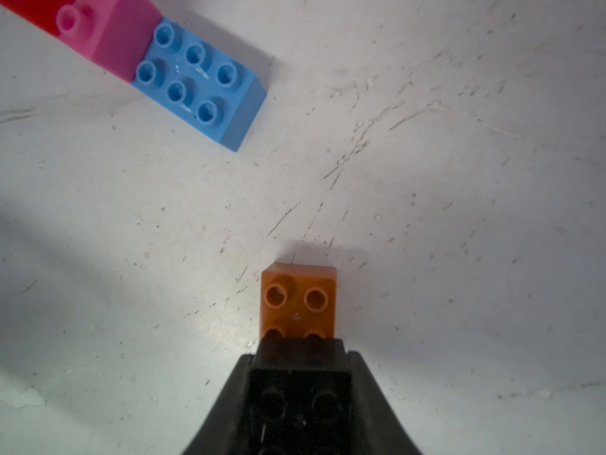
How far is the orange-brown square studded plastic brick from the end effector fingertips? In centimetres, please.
2.7 cm.
